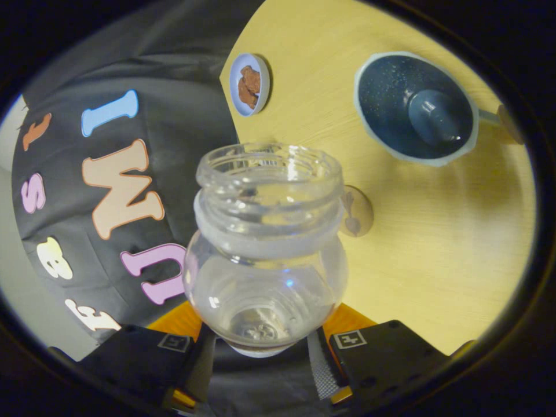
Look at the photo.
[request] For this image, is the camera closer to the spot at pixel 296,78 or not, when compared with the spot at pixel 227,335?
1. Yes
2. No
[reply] 2. No
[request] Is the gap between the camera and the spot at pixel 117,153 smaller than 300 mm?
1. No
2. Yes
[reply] 1. No
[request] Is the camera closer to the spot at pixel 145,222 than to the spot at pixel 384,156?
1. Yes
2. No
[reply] 2. No
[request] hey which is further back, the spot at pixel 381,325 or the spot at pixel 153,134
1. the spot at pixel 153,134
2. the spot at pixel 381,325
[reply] 1. the spot at pixel 153,134
